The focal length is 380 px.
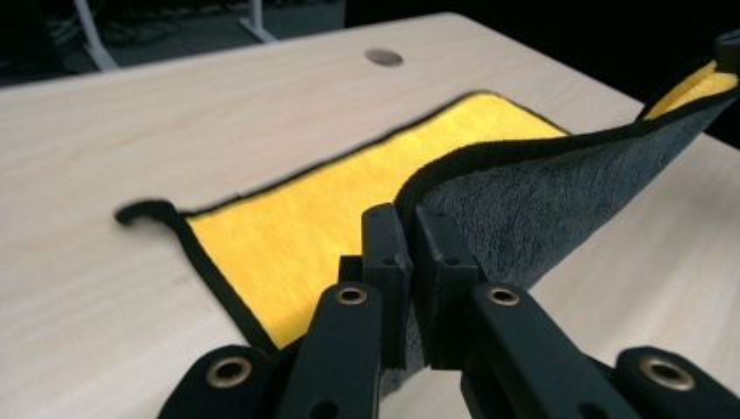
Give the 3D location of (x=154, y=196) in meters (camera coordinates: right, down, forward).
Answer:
(-0.150, -0.009, 0.262)

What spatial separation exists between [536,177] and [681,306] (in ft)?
0.650

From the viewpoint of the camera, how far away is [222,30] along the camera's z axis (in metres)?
2.031

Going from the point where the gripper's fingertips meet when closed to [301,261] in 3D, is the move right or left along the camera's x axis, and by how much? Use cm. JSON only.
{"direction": "left", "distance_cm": 5.3}

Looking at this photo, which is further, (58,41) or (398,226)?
(58,41)

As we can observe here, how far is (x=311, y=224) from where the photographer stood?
0.263m

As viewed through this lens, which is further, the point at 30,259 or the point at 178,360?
the point at 30,259

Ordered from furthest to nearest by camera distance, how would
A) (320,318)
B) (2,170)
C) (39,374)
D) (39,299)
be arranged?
(2,170)
(39,299)
(39,374)
(320,318)

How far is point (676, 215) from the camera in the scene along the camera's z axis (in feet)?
1.123

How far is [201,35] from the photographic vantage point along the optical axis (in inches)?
76.80

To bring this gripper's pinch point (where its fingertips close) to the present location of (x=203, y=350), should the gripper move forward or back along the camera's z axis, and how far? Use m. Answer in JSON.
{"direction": "forward", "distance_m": 0.081}

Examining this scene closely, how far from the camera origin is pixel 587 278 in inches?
10.71

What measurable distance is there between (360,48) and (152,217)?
0.345 meters

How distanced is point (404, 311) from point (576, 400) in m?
0.038

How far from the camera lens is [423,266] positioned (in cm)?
8.9

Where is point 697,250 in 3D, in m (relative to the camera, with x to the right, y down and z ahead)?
(0.273, 0.034, 0.314)

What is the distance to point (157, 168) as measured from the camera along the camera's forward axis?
281 millimetres

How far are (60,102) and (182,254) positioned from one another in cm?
20.6

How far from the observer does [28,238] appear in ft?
0.737

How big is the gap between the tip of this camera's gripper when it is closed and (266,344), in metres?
0.127

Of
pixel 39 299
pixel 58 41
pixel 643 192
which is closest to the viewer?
pixel 39 299

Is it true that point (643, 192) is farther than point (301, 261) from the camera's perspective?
Yes

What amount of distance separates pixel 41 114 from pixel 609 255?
0.466m

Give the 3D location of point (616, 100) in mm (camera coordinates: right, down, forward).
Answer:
(326, -145, 497)

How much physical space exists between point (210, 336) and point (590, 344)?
0.225 m

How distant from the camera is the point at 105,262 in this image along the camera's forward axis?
0.221 m

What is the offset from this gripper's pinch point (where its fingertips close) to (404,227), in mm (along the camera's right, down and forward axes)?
(1, -2, 1)
